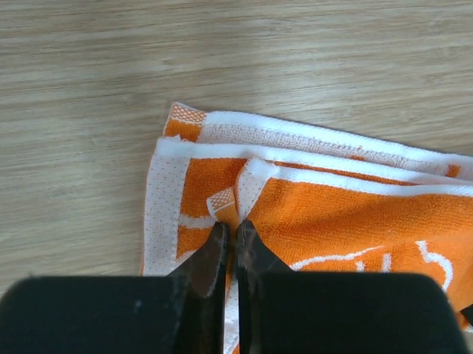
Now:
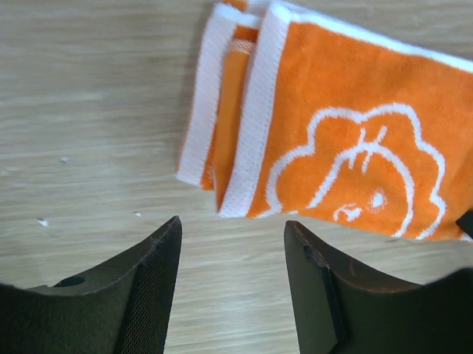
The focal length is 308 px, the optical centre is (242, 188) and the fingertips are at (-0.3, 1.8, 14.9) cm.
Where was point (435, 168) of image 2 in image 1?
[442, 273]
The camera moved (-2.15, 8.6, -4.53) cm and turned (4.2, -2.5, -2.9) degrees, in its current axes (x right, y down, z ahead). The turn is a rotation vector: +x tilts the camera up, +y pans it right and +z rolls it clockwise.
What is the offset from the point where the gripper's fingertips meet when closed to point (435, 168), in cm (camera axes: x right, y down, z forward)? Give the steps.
Same point in image 1: (442, 273)
Lens distortion: small
With the camera's turn undone = (442, 273) rotated by (-4.2, 2.5, 2.9) degrees = (462, 312)
Shift in y = 312 - 168 = 144 px
Pixels from centre = 312 - 188 = 124 px
Depth = (focal length * move down - pixels from centre * move ahead) / shift = (308 * 8.6 - 124 * (-4.53)) / 144 = (2648.8 - (-561.72)) / 144 = 3210.52 / 144 = 22.3 cm
Right of the camera ≈ 14.2 cm
Down from the camera ≈ -1.5 cm
From the fingertips = (right, down, depth) - fingertips = (14.2, -1.5, 22.3) - (-0.3, 1.8, 14.9) = (14.5, -3.3, 7.4) cm
If I closed now, would that point be between the fingertips? no
